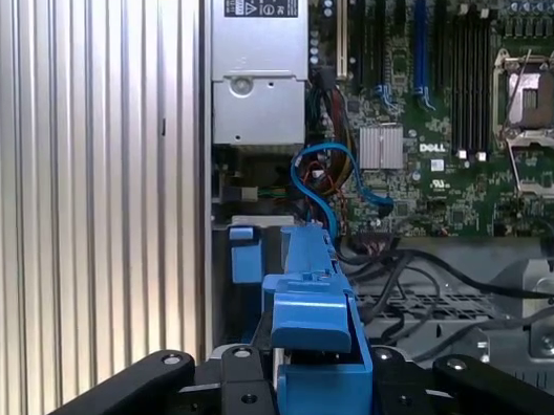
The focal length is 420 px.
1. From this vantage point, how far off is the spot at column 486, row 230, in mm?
435
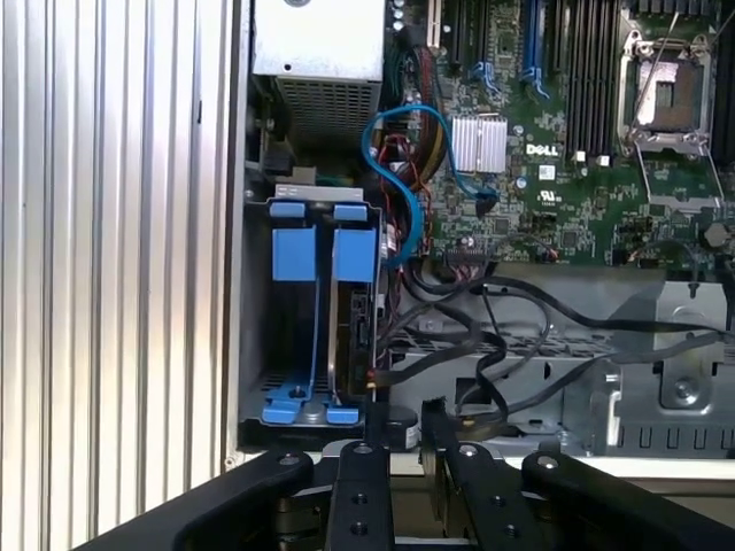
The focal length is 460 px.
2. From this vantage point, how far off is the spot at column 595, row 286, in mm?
390
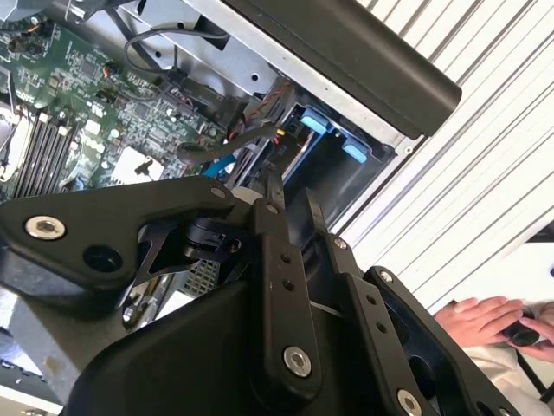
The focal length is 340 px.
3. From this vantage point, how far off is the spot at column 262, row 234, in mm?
104
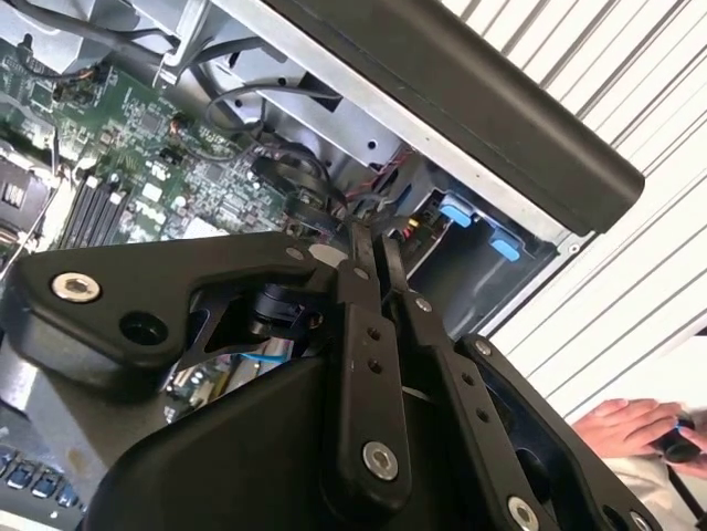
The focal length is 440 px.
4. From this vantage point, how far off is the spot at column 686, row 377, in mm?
587
